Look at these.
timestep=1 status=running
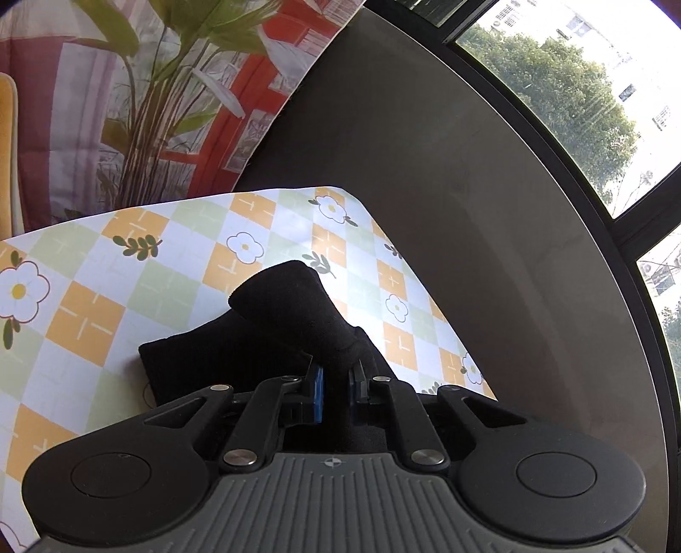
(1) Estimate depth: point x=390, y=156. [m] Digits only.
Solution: 0.715
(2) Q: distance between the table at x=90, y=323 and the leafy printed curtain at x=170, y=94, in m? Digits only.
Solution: 0.348
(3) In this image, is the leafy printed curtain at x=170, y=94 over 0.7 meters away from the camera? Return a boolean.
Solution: false
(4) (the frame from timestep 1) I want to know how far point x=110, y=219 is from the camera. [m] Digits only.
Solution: 0.234
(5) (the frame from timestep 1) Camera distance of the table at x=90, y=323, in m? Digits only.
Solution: 0.184
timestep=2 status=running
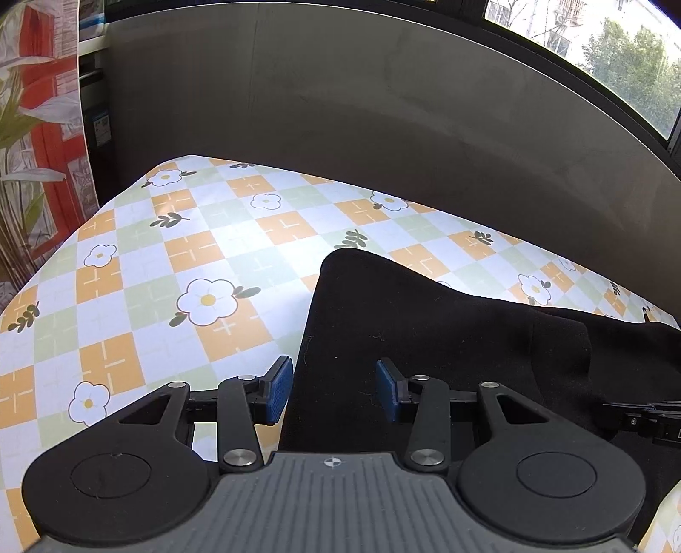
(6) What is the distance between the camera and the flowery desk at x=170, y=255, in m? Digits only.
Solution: 0.280
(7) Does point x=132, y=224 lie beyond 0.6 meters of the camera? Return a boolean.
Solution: false
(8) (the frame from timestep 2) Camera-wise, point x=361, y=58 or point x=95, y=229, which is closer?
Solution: point x=95, y=229
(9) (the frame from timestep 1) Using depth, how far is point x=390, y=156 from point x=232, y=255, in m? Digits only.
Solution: 0.560
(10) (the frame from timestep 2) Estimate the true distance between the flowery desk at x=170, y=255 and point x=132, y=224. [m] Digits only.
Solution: 0.082
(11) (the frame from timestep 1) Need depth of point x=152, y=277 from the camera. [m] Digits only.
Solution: 0.237
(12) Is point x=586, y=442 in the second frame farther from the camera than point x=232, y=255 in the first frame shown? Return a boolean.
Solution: false
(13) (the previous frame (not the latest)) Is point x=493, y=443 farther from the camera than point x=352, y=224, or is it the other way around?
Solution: point x=352, y=224
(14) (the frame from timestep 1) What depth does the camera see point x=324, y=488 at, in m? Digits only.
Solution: 0.052
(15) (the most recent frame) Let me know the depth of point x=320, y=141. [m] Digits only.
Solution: 0.654
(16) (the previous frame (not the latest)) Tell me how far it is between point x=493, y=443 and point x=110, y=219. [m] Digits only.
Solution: 0.315
